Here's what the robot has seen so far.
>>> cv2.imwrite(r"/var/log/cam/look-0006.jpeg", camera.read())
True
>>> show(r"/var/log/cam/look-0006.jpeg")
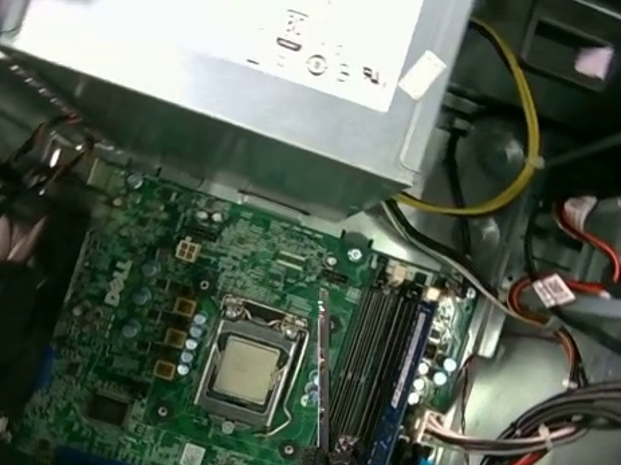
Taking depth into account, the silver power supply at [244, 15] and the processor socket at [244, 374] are 19.4 cm apart.
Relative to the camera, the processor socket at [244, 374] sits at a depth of 29.4 cm.
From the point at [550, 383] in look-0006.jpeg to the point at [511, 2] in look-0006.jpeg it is 23.6 cm.
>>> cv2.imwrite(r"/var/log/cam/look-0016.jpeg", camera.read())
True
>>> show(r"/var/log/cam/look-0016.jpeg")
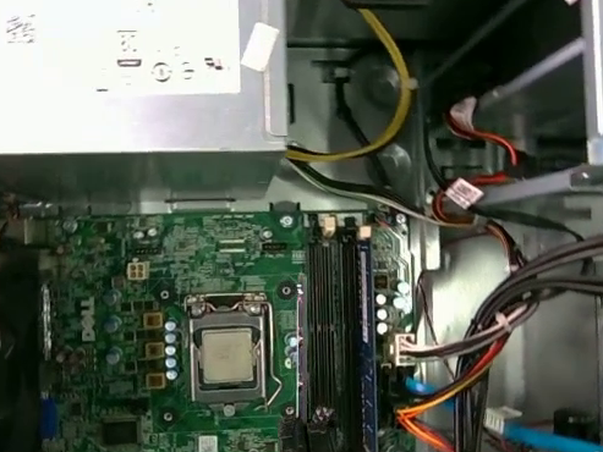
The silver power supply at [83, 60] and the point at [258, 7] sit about 6.0 cm from each other.
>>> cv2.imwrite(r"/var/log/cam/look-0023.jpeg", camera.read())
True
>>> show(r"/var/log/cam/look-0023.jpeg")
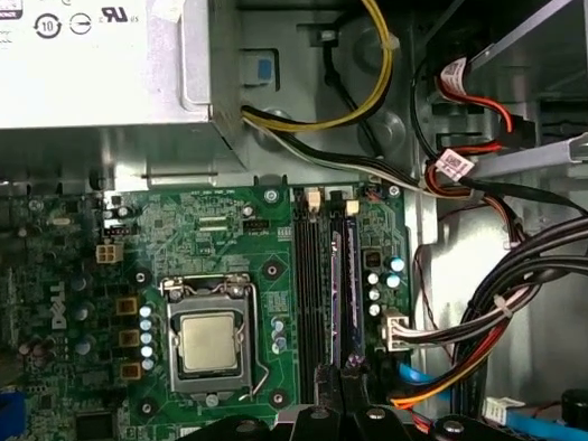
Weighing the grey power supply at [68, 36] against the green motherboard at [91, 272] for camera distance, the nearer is the grey power supply.
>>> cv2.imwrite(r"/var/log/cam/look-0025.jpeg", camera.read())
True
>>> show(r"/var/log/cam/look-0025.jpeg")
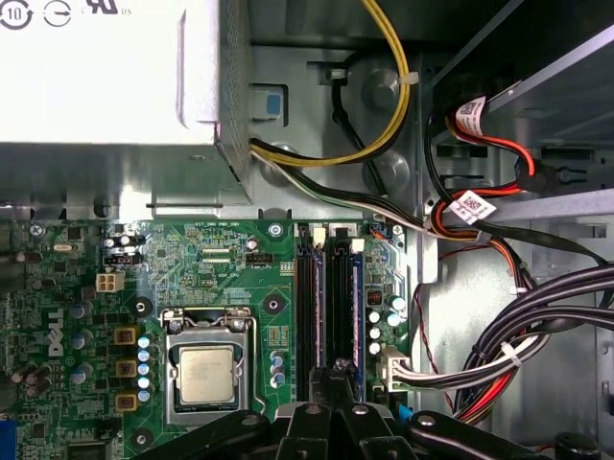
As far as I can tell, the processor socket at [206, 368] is 21.3 cm from the camera.
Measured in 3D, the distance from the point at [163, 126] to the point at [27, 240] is 18.4 cm.
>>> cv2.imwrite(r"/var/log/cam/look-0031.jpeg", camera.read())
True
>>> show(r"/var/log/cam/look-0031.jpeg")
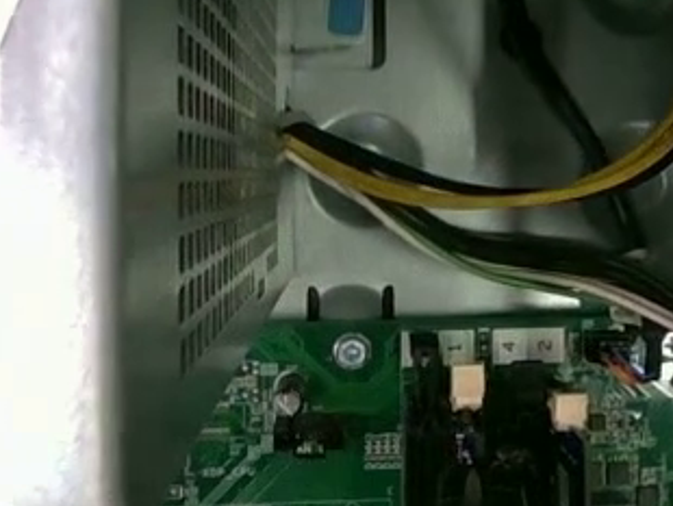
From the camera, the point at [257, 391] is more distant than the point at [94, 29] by 14.7 cm.
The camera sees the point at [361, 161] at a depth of 17.2 cm.
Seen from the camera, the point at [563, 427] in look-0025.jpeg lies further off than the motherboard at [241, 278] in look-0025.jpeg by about 3.6 cm.
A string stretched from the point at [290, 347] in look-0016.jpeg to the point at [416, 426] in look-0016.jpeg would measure 8.6 cm.
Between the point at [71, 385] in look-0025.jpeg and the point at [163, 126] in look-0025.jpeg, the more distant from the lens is the point at [71, 385] in look-0025.jpeg.
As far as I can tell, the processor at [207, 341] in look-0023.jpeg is 25.5 cm from the camera.
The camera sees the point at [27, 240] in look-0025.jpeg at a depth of 21.1 cm.
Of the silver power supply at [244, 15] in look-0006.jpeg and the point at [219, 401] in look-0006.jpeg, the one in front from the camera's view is the silver power supply at [244, 15] in look-0006.jpeg.
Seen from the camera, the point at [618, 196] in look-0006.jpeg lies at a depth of 25.2 cm.
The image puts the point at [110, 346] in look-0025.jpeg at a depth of 21.4 cm.
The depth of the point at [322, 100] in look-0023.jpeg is 27.2 cm.
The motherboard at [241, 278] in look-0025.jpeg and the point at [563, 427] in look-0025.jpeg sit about 24.2 cm from each other.
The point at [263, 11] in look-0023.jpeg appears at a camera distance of 27.0 cm.
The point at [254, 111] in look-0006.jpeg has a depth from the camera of 16.7 cm.
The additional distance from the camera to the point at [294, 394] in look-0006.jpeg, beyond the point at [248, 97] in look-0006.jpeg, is 13.5 cm.
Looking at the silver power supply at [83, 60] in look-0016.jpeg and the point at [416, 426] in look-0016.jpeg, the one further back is the point at [416, 426] in look-0016.jpeg.
